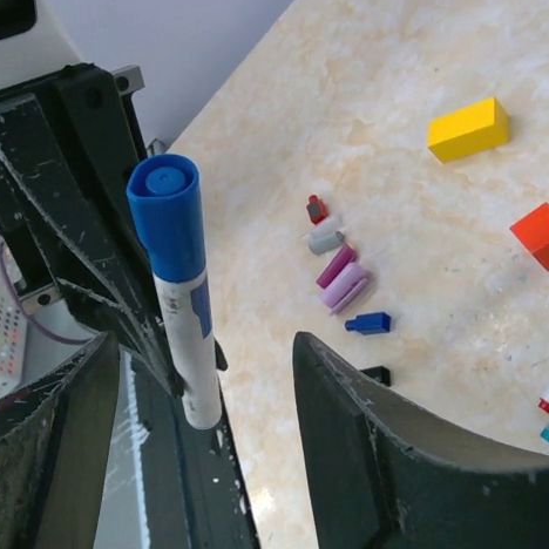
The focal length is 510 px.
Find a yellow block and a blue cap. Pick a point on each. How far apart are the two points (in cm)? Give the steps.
Yellow block: pixel (470, 131), depth ~ 36.1 cm
Blue cap: pixel (163, 185), depth ~ 11.2 cm
Difference across the image ~ 20.8 cm
Depth difference = 36.1 - 11.2 = 24.9 cm
Total distance = sqrt(difference across the image**2 + depth difference**2) = sqrt(20.8**2 + 24.9**2) = 32.4 cm
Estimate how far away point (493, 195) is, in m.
0.354
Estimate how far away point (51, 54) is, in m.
0.195
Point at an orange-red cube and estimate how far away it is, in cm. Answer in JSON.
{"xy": [543, 231], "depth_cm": 29.2}
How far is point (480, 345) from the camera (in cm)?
31.8
